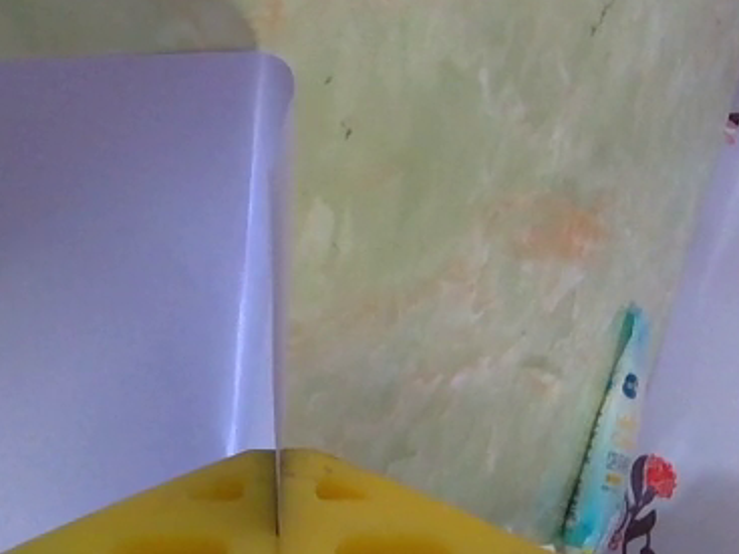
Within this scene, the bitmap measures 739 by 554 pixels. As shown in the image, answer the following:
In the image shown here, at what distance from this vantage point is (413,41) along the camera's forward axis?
7.92 inches

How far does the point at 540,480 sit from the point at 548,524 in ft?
0.176

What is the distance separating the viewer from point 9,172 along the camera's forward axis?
0.360 feet

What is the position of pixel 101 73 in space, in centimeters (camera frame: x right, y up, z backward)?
(-4.3, 3.2, -12.0)

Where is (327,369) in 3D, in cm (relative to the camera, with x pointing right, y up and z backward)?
(-1.2, -2.4, -21.2)

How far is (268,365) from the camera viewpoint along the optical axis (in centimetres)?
18.3

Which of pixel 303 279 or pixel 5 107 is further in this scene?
pixel 303 279

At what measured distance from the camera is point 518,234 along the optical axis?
0.309 meters

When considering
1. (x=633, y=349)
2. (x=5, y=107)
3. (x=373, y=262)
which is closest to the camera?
(x=5, y=107)

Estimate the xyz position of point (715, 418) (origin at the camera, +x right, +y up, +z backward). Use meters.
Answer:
(0.268, -0.108, -0.667)

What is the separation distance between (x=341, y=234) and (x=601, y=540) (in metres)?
0.398

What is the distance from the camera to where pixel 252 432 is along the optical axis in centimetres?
18.5

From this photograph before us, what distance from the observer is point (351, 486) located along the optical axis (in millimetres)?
83

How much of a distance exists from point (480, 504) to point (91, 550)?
0.308m

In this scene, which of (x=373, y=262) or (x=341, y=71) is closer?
(x=341, y=71)

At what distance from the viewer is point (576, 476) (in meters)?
0.512

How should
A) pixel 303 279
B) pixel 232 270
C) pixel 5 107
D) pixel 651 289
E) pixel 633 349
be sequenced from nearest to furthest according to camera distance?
pixel 5 107 → pixel 232 270 → pixel 303 279 → pixel 633 349 → pixel 651 289

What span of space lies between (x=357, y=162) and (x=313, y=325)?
1.65 inches

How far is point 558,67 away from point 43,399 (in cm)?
23.1

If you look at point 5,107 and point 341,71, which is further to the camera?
point 341,71

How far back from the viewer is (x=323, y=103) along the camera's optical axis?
0.175 m

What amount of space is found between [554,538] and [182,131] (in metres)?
0.428

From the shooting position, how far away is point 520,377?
14.22 inches
